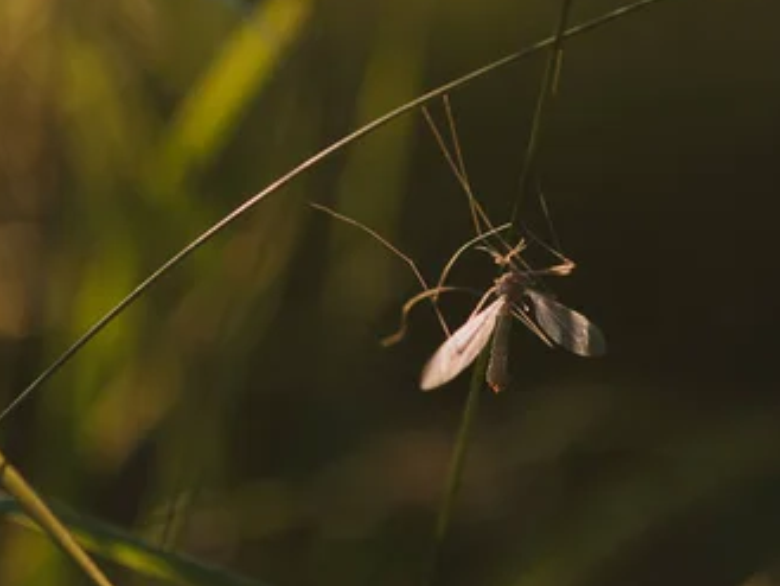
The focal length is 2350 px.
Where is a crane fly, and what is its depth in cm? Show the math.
Position in the image: (501, 316)
Edge pixels: (420, 378), (572, 269)
Size in pixels = sqrt((572 - 420)**2 + (378 - 269)**2) = 187 px
Physical size ~ 2.6 cm
Depth = focal length * physical size / size in pixels = 2350 * 2.6 / 187 = 32.7 cm
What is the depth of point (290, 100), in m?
0.48
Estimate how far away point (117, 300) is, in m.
0.46
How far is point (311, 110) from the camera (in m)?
0.47
